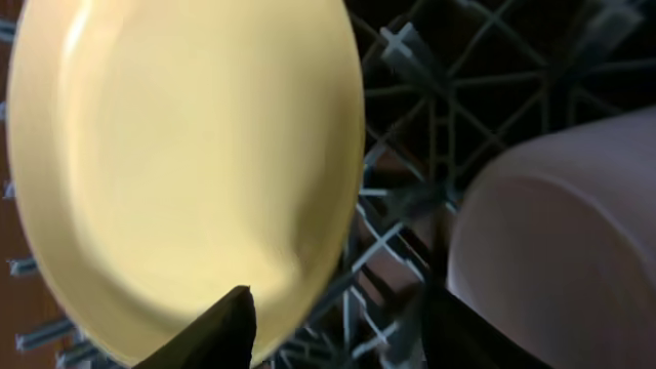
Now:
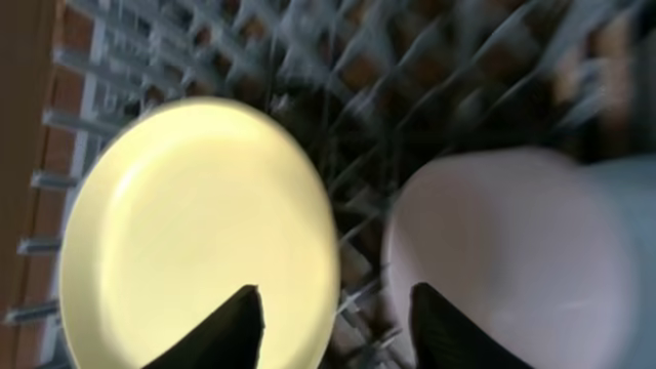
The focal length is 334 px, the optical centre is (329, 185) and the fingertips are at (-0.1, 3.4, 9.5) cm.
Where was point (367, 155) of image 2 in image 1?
[409, 115]
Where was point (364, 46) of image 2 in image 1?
out of view
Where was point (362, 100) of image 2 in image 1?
[396, 34]
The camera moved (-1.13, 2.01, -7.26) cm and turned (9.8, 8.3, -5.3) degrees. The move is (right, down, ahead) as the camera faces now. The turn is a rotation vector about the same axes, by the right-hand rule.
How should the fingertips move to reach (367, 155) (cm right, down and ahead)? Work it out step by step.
Match in image 1: (409, 115)
Lens distortion: small
Without the rotation = (409, 115) rotated by (-9.8, -8.3, 5.3) degrees = (361, 179)
Disparity in y = 179 - 155 = 24 px
Pixels from centre = 179 - 185 = -6 px
Depth = (focal length * move down - pixels from centre * move ahead) / disparity = (334 * 2.01 - (-6) * (-7.26)) / 24 = (671.34 - 43.56) / 24 = 627.78 / 24 = 26.2 cm
Right of the camera = (x - centre x) * depth / focal length = (367 - 329) * 26.2 / 334 = 3.0 cm
Down from the camera = (y - centre y) * depth / focal length = (155 - 185) * 26.2 / 334 = -2.4 cm
Offset = (right, down, depth) - fingertips = (3.0, -2.4, 26.2) - (-0.1, 3.4, 9.5) = (3.1, -5.8, 16.7) cm
Is that point where the fingertips would close? no
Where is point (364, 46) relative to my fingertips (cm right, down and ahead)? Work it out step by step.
Match in image 1: out of view, so can't triangulate
Depth: about 27.7 cm
Right of the camera = (x - centre x) * depth / focal length = (364 - 329) * 27.7 / 334 = 2.9 cm
Down from the camera = (y - centre y) * depth / focal length = (46 - 185) * 27.7 / 334 = -11.5 cm
Offset = (right, down, depth) - fingertips = (2.9, -11.5, 27.7) - (-0.1, 3.4, 9.5) = (3.0, -14.9, 18.2) cm
Is that point where the fingertips would close? no
